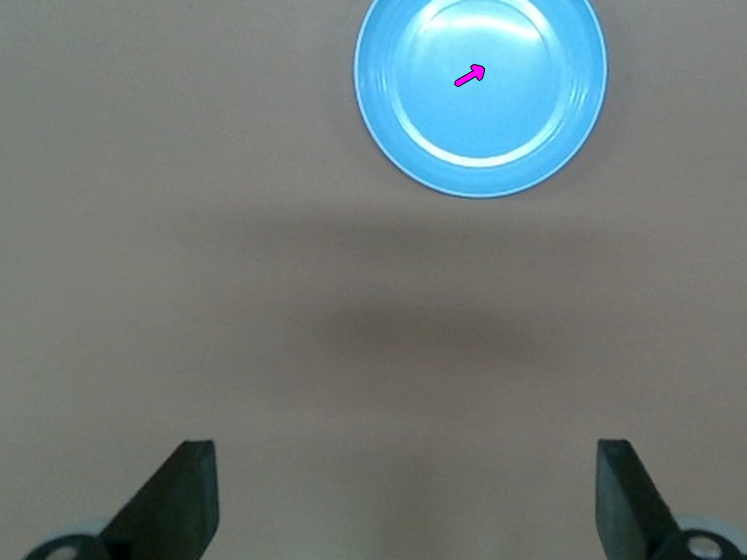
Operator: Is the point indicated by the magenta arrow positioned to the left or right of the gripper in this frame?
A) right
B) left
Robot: A
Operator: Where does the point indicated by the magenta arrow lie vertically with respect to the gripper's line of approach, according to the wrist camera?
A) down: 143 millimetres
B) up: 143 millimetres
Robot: B
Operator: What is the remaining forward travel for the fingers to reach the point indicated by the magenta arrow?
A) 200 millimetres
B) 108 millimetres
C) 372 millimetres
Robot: C
